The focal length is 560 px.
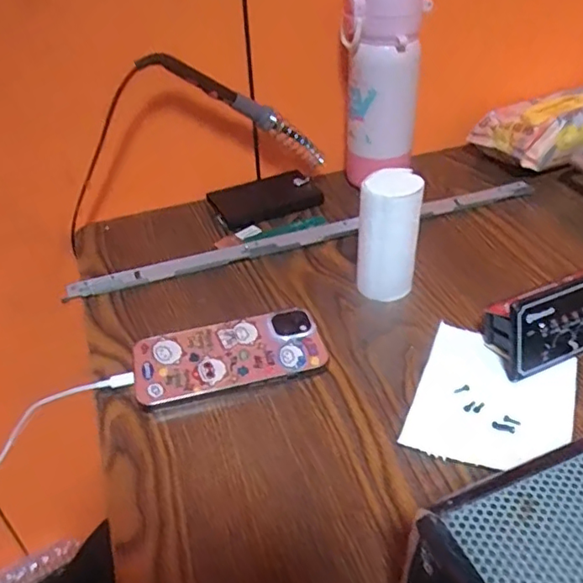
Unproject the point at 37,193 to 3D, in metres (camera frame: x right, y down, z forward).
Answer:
(-0.198, -0.076, 0.439)

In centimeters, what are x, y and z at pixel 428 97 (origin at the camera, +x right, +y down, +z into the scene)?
(16.3, -23.2, 67.2)

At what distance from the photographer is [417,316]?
17.67 inches

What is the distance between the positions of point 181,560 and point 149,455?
3.01 inches

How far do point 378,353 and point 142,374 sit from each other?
0.577 feet

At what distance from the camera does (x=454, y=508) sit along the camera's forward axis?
0.231 metres

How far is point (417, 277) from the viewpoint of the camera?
1.565ft

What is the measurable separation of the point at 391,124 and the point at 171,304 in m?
0.271

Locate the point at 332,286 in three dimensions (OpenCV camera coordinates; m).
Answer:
(0.035, -0.004, 0.489)

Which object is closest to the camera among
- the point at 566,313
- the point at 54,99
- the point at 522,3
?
the point at 54,99

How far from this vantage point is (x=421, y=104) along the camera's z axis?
2.222 ft

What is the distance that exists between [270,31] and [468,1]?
0.757 feet

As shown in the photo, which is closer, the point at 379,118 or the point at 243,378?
the point at 243,378

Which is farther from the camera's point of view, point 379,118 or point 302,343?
point 379,118

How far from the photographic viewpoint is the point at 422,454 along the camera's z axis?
0.360m

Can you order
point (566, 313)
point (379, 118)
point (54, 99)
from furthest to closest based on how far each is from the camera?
point (379, 118), point (566, 313), point (54, 99)

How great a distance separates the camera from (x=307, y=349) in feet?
1.382

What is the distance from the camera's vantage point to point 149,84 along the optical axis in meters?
0.444

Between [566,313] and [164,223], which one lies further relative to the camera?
[164,223]

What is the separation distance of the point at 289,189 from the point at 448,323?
22.6cm

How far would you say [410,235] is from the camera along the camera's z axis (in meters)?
0.440

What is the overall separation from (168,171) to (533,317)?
36.7 cm

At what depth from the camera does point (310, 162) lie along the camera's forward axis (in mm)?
579
